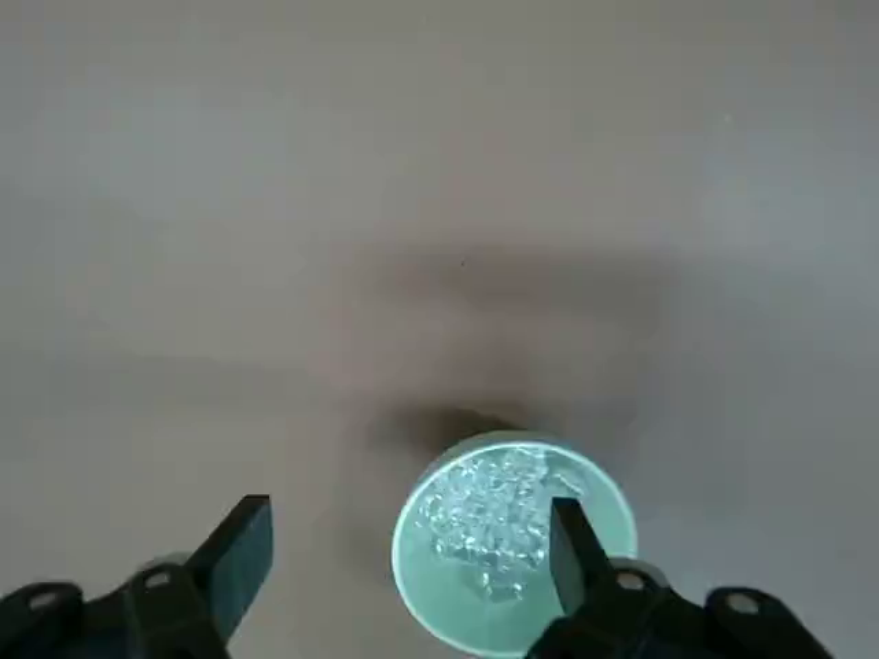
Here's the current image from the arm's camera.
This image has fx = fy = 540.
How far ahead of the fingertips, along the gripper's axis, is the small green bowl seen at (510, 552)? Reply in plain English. Close to 123 mm.
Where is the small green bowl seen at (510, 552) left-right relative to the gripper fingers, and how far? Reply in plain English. For the small green bowl seen at (510, 552): 43 mm to the right.
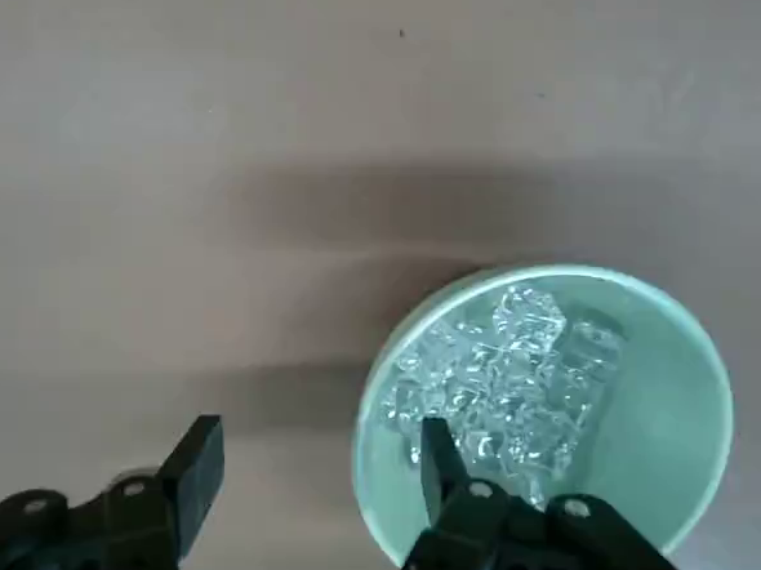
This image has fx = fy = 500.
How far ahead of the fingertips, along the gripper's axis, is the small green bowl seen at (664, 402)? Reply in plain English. Close to 19 mm.
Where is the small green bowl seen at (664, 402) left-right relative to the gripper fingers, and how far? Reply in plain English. For the small green bowl seen at (664, 402): 117 mm to the right.
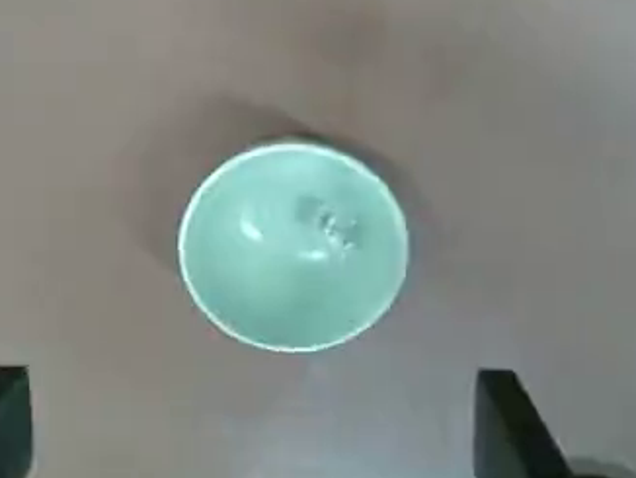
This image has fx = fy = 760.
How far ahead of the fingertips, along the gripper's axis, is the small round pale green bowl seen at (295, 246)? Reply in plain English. Close to 285 mm.
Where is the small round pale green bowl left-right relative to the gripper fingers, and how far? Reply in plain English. For the small round pale green bowl: 2 mm to the right.
